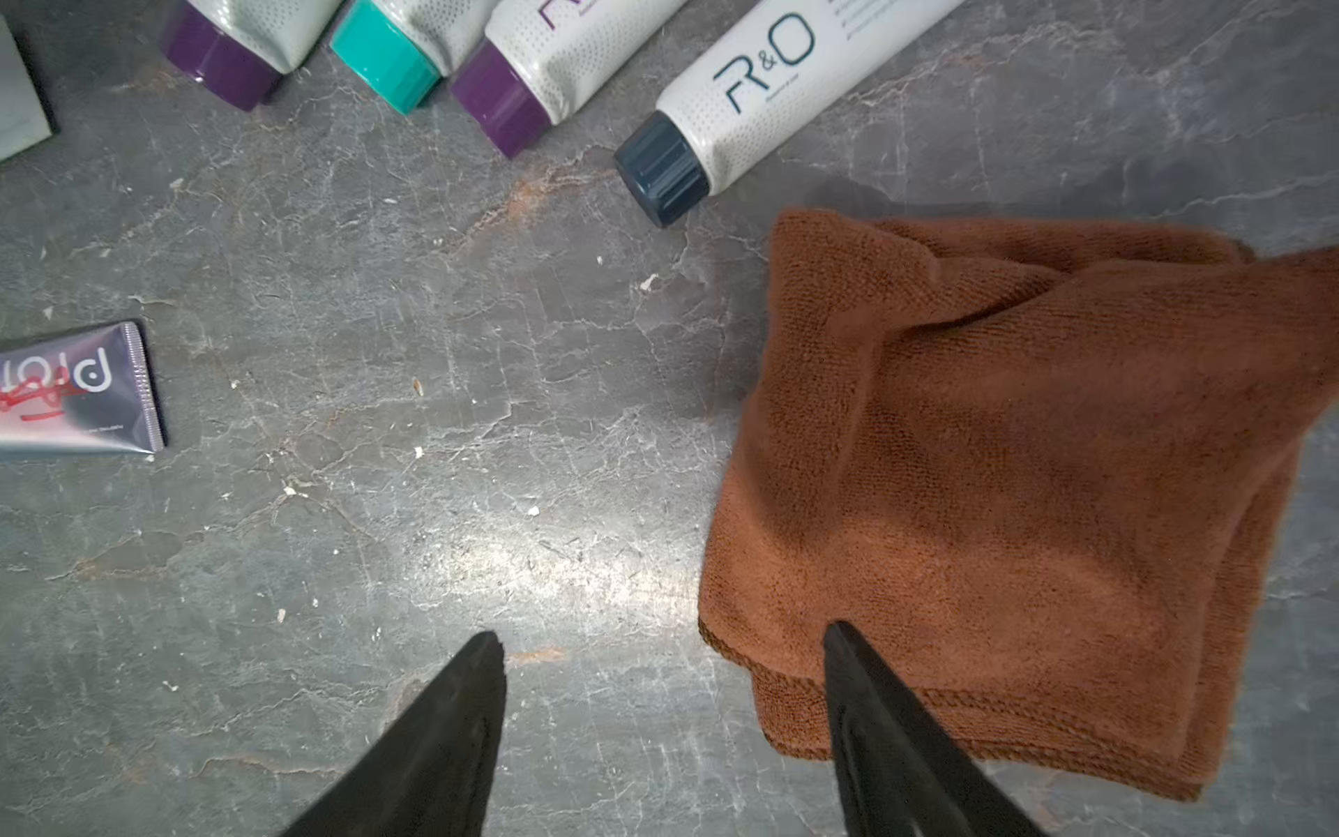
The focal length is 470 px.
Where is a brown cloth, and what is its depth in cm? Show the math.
Position in the image: (1034, 405)
Edges: (989, 757), (1049, 222)
Size in the image = sqrt((1049 - 989)^2 + (757 - 222)^2) = 538 px
Real size ≈ 16.2 cm
Distance = focal length * real size / size in the image = 470 * 16.2 / 538 = 14.2 cm
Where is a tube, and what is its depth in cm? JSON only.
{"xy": [797, 50], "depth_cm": 13.2}
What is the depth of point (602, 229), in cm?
17.2
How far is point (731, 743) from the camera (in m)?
0.186
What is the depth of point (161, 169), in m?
0.196
